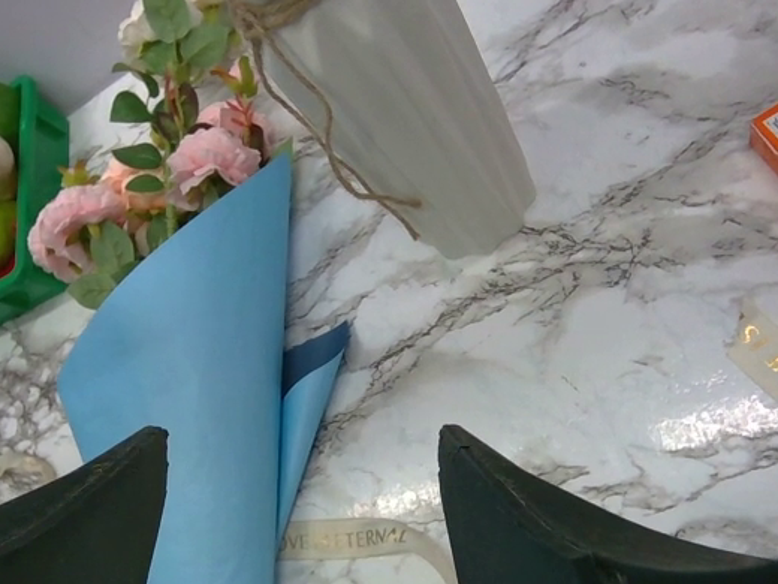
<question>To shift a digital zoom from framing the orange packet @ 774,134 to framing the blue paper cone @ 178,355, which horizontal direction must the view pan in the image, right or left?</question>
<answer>left</answer>
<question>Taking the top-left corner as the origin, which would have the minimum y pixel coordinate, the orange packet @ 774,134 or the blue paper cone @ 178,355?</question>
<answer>the orange packet</answer>
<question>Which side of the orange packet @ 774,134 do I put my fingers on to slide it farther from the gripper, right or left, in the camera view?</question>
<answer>left</answer>
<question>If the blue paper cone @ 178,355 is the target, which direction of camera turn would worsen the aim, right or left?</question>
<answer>right</answer>
